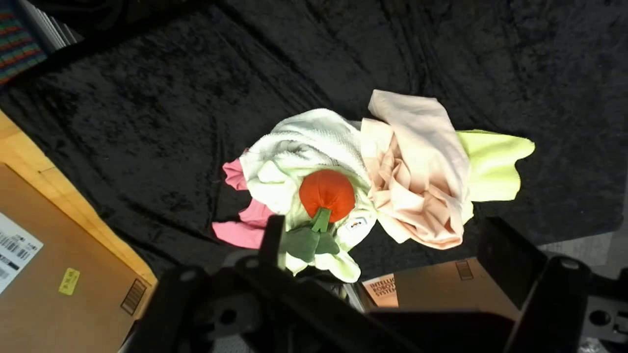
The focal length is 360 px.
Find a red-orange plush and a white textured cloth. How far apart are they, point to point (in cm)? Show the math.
Red-orange plush: pixel (326, 191), depth ≈ 51.5 cm
White textured cloth: pixel (310, 143), depth ≈ 52.1 cm
Difference across the image ≈ 7.3 cm
Depth difference = 52.1 − 51.5 = 0.6 cm
Straight-line distance = √(difference across the image² + depth difference²) = √(7.3² + 0.6²) = 7.3 cm
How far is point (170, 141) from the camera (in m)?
0.624
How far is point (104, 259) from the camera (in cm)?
77.0
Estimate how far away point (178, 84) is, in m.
0.558
